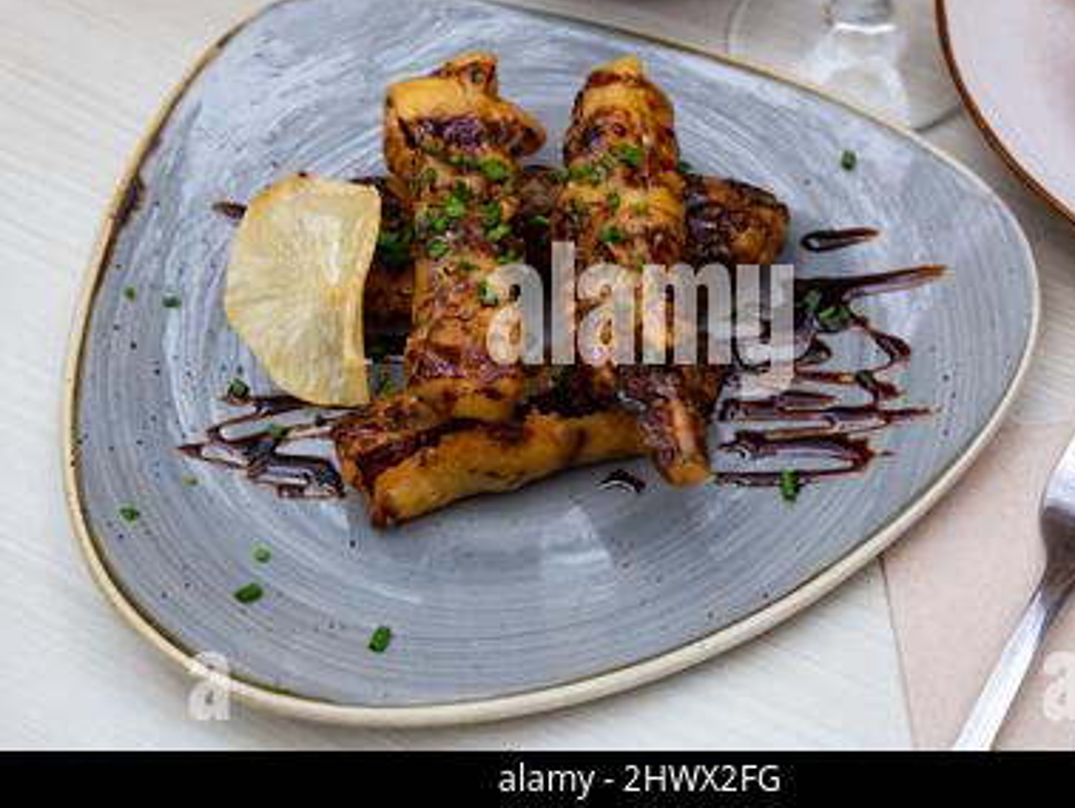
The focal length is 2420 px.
How far away from the viewer does the blue-grey ceramic plate at (553, 539) sit? Answer: 63.5 cm.
How far off is point (228, 146) from whoever took this picture? Answer: 71.8 cm.
Calculate the distance from the wine glass base at (848, 52) to the blue-grey ceramic plate at (553, 539). Answer: 22.0 cm.
Does the wine glass base appear closer to the camera than point (405, 652) in this picture? Answer: No.
Report the depth value at point (140, 459). Answer: 64.8 cm.
distance from camera to point (686, 109)? Answer: 72.3 cm.
